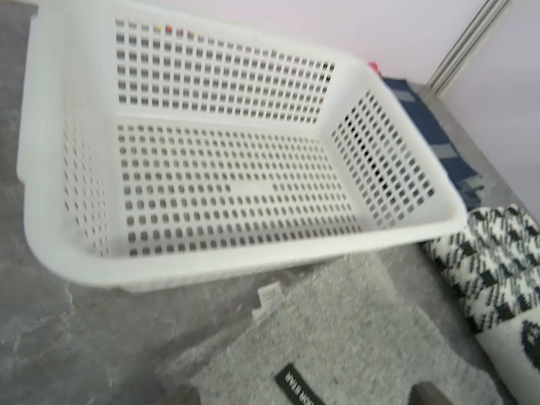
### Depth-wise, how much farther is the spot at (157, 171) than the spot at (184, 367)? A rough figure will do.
Around 89 mm, I think.

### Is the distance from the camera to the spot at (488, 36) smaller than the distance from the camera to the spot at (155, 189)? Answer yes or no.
no

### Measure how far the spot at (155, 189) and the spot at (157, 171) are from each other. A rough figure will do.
They're about 22 mm apart.

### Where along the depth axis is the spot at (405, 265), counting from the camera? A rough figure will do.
About 375 mm.

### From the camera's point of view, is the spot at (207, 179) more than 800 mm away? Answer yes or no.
no

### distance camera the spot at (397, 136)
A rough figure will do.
That's 361 mm.

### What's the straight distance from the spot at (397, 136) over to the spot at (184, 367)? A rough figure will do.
My estimate is 310 mm.

